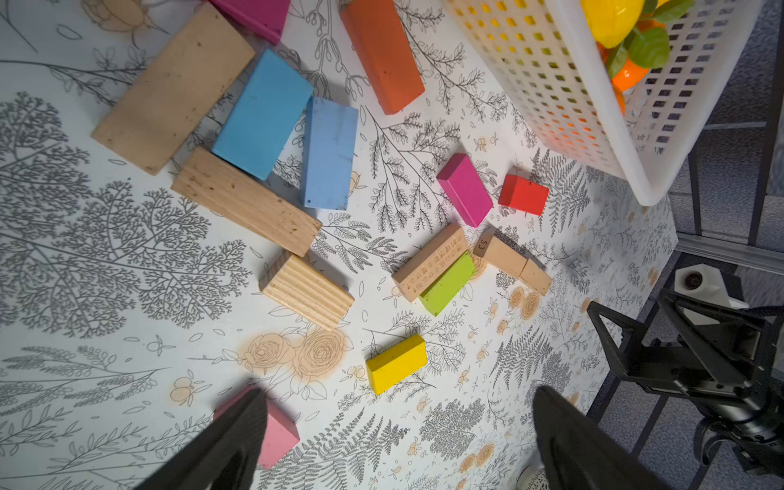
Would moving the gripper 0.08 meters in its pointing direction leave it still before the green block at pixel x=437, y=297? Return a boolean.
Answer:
True
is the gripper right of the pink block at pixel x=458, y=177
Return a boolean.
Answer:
False
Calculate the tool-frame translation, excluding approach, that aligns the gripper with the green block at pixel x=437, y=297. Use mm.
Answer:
It's 38 millimeters right and 67 millimeters down in the gripper's frame.
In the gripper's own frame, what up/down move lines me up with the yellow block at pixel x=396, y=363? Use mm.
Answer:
Move the gripper 115 millimeters down.
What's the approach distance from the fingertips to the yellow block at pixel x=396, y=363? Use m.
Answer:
Something like 0.114 meters.
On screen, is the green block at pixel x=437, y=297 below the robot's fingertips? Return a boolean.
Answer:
False.
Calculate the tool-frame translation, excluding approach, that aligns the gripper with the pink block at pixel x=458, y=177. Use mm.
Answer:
The alignment correction needed for the pink block at pixel x=458, y=177 in the end effector's frame is 52 millimeters right and 31 millimeters up.
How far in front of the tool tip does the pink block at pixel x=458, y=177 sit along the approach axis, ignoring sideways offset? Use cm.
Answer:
The pink block at pixel x=458, y=177 is 16.3 centimeters ahead.
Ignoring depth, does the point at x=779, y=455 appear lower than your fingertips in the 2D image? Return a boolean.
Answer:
True.
